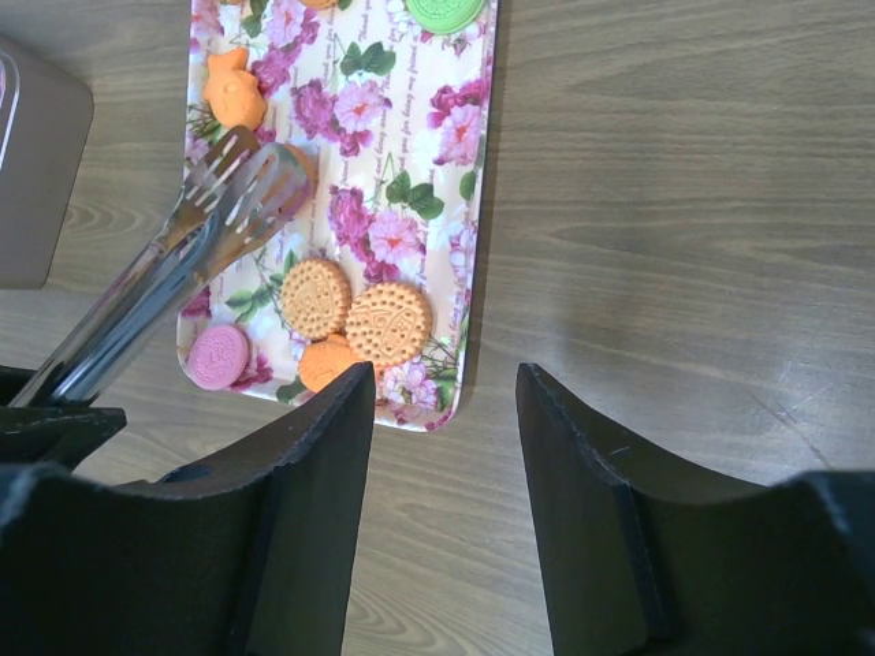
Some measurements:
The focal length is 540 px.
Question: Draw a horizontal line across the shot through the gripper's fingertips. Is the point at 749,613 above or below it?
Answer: below

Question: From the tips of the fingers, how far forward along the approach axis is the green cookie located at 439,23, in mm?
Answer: 224 millimeters

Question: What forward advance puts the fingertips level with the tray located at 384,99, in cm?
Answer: 21.2 centimeters

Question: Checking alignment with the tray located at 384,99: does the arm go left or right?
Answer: left

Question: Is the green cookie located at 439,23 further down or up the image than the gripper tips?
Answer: up

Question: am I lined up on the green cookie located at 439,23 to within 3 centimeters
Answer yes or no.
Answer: yes

